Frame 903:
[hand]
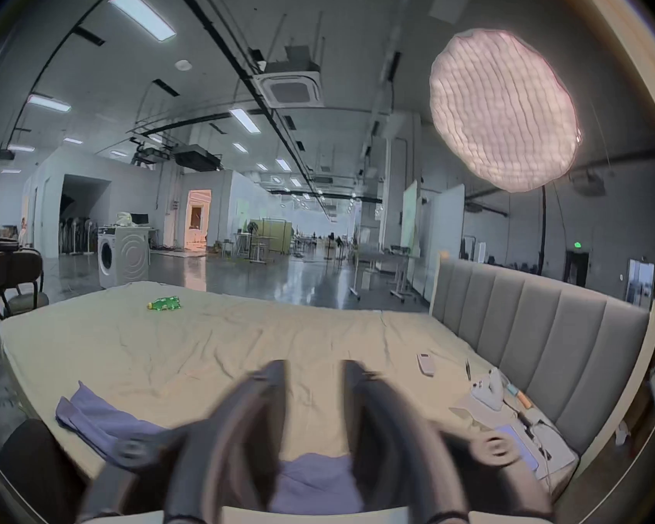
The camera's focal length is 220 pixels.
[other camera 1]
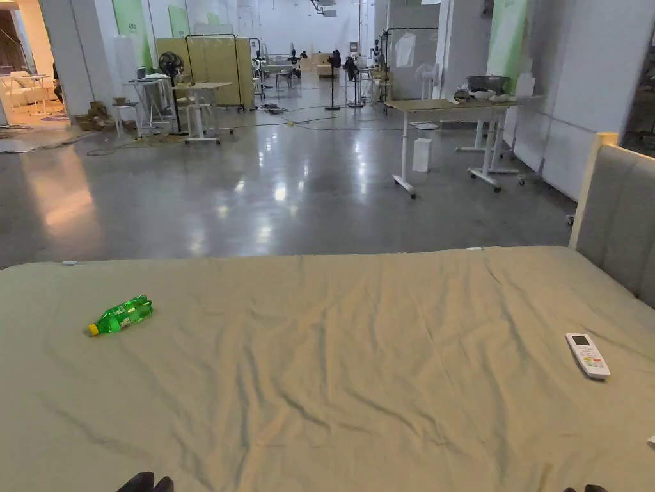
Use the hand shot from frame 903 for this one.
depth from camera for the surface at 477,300 About 0.78 m
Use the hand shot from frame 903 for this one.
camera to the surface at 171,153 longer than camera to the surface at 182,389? Yes
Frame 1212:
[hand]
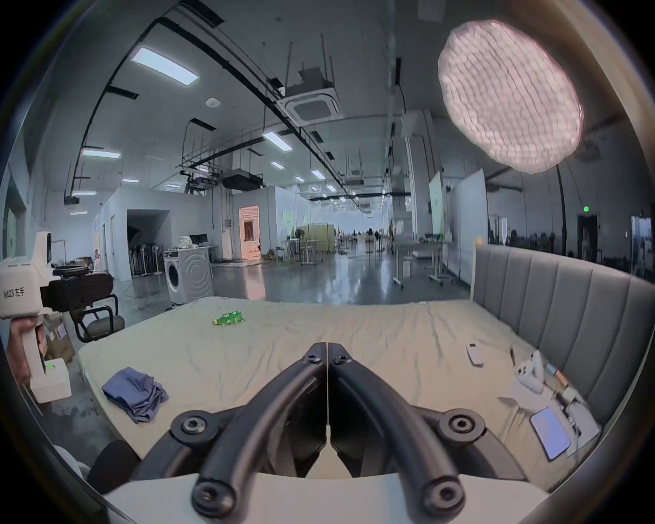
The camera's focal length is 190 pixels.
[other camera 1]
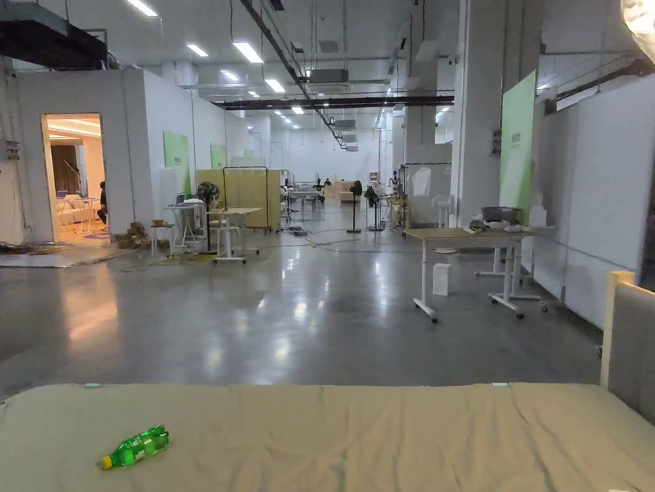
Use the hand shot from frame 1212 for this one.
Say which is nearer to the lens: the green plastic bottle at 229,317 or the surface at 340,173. The green plastic bottle at 229,317
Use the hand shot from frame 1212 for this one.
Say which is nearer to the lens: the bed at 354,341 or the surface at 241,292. The bed at 354,341
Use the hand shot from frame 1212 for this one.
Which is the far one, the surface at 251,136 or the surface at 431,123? The surface at 251,136
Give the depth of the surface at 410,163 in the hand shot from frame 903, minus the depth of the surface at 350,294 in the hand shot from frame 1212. 2.85 m
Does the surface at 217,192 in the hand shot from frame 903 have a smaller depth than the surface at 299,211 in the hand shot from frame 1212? Yes
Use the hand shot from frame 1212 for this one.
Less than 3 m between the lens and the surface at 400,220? No
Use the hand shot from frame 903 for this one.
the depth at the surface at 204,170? About 6.78 m
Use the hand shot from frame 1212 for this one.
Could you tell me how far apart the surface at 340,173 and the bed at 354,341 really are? About 8.32 m
